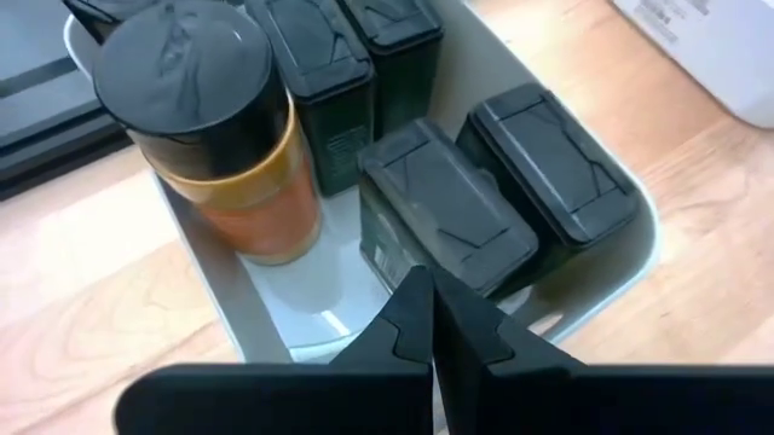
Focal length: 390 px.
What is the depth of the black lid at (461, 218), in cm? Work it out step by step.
Real size ≈ 5.7 cm
Edges: (391, 134), (508, 274)
Size in pixels = √((508 − 391)² + (274 − 134)²) = 182 px
Depth = focal length × real size ÷ size in pixels = 390 × 5.7 ÷ 182 = 12.2 cm
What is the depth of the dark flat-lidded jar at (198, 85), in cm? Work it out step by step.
Real size ≈ 4.2 cm
Edges: (135, 140), (262, 31)
Size in pixels = √((262 − 135)² + (140 − 31)²) = 167 px
Depth = focal length × real size ÷ size in pixels = 390 × 4.2 ÷ 167 = 9.8 cm
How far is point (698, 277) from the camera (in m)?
0.200
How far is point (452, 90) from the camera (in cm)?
17.9
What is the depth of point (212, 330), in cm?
18.3
